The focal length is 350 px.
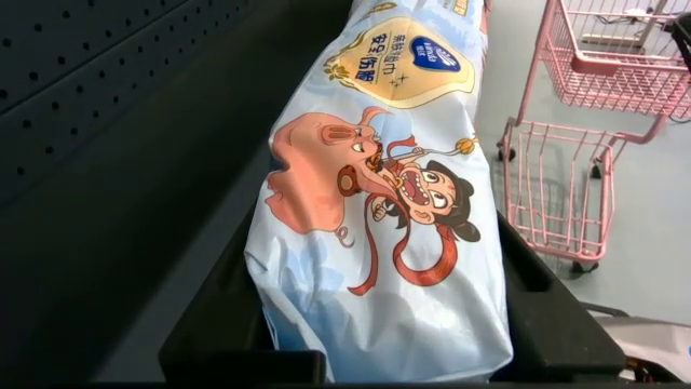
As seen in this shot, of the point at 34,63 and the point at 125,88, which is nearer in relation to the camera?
the point at 34,63

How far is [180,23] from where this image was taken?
38.2 centimetres

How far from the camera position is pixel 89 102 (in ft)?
0.979

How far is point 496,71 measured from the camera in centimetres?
213.2

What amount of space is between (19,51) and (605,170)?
5.999 ft

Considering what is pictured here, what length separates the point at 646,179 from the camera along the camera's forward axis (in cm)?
147.3

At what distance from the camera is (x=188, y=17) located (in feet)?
1.288

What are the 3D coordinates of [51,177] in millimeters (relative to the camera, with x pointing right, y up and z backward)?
(-224, 18, -276)

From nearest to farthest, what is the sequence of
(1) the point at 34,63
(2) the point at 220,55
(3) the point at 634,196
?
1. (1) the point at 34,63
2. (2) the point at 220,55
3. (3) the point at 634,196

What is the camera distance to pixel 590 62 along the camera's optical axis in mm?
793

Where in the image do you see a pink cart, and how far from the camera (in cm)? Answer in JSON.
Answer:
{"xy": [606, 162], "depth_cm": 152.0}

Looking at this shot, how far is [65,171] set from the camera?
11.18 inches

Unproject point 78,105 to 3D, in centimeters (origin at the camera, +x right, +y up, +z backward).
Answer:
(-21.5, 7.8, -29.1)

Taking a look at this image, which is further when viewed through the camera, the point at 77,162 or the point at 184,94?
the point at 184,94

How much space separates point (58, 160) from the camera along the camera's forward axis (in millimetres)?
281

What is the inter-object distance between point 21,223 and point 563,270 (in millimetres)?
1419

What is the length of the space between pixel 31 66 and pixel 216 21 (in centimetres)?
22.8

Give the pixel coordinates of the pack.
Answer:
[389, 215]

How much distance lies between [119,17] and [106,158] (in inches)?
4.95
